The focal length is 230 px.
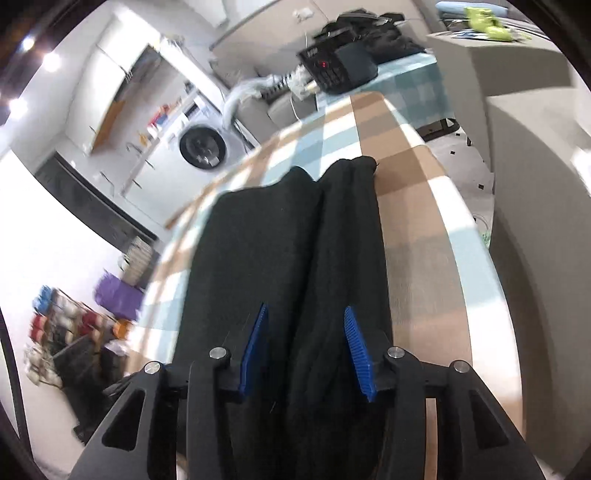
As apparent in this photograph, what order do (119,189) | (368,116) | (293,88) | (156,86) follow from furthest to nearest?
(119,189), (156,86), (293,88), (368,116)

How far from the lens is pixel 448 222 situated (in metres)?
0.15

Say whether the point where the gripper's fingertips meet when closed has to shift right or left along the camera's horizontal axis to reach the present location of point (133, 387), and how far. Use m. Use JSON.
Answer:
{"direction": "left", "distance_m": 0.061}

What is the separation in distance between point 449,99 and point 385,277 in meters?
1.01

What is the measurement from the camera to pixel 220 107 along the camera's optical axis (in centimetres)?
166.7

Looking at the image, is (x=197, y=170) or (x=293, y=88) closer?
(x=293, y=88)

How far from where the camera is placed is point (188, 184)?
2.26 metres

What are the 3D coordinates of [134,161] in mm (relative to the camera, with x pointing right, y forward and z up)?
(-2436, 2343, 1320)

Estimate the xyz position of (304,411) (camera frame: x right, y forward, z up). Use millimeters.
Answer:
(0, 107, -90)

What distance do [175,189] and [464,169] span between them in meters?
2.75

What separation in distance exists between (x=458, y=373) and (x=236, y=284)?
18.9 cm

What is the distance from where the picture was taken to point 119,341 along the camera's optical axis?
2.575 ft

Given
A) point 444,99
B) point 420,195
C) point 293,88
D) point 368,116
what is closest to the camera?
point 420,195

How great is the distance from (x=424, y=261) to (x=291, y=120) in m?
1.80

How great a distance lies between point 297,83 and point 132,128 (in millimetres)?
2421

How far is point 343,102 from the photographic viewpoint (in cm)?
41.5

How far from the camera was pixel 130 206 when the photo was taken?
7.920ft

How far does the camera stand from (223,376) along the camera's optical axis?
67mm

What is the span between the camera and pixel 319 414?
0.341ft

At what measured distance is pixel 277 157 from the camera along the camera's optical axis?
43.0 centimetres

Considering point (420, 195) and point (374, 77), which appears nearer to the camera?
point (420, 195)

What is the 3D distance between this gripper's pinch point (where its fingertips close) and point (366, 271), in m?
0.05

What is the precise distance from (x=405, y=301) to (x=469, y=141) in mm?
978

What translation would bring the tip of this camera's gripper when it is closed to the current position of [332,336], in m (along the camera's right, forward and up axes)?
(0.016, 0.001, -0.013)

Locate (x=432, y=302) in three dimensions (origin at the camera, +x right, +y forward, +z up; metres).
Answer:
(0.084, 0.129, -0.032)

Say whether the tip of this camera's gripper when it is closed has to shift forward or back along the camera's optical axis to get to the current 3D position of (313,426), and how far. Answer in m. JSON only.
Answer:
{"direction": "back", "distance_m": 0.028}

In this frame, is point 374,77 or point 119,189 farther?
point 119,189
